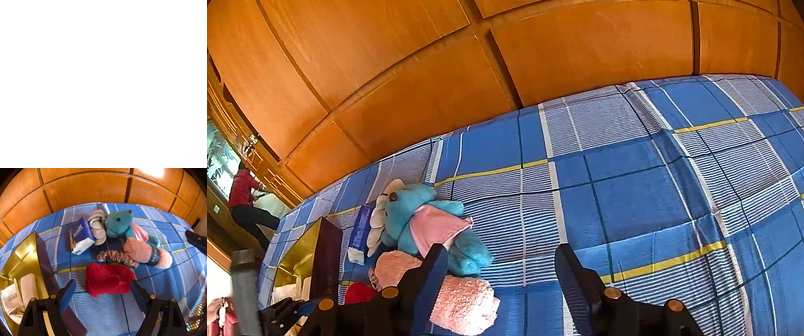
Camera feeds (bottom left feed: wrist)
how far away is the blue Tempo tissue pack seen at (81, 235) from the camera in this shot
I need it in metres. Somewhere near 0.141 m.
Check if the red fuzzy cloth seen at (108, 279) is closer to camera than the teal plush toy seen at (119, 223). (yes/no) Yes
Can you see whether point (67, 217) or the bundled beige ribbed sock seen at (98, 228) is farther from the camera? I think point (67, 217).
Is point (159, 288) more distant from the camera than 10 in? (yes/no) No
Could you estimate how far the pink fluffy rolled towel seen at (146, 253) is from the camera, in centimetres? Approximately 13.1 cm.
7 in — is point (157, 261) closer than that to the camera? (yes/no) Yes
